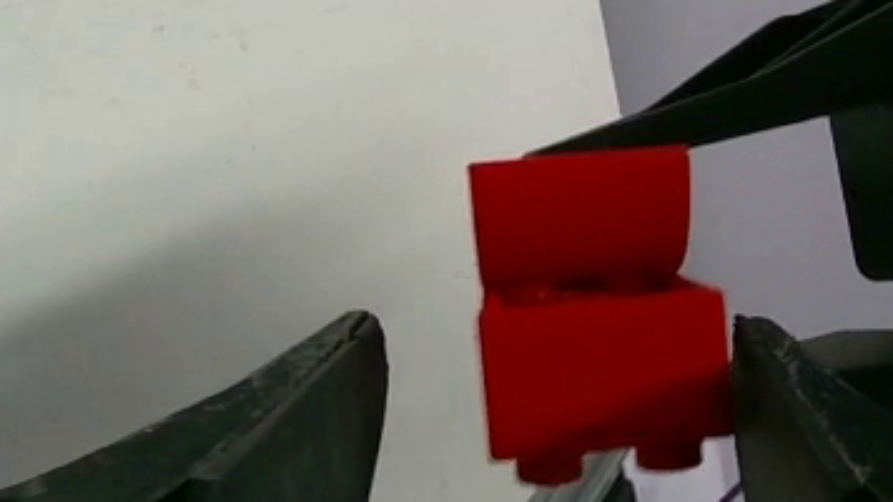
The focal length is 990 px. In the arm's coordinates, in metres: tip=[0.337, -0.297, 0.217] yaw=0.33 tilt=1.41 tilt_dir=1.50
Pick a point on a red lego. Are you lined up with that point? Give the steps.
Red lego: pixel (600, 342)
Going straight down, the gripper lands: left of the image
Error right in the image ≈ -0.019 m, ignoring height (the point only appears right of the landing spot because of the viewpoint)
Error up in the image ≈ -0.004 m
Image right, in the arm's axes = (cos(yaw), sin(yaw)) = (cos(0.33), sin(0.33)) = (0.946, 0.324)
Image up, in the arm's axes = (-sin(yaw), cos(yaw)) = (-0.324, 0.946)
Move = error right · image right + error up · image up = -0.019 · (0.946, 0.324) + (-0.004) · (-0.324, 0.946) = (-0.017, -0.010) m
Goal = tip + move = (0.337, -0.297) + (-0.017, -0.010) = (0.320, -0.307) m
Length of the move = √((-0.017)² + (-0.010)²) = 0.01972 m
Lined up (within 0.02 m)? 0.01972 < 0.02, so yes
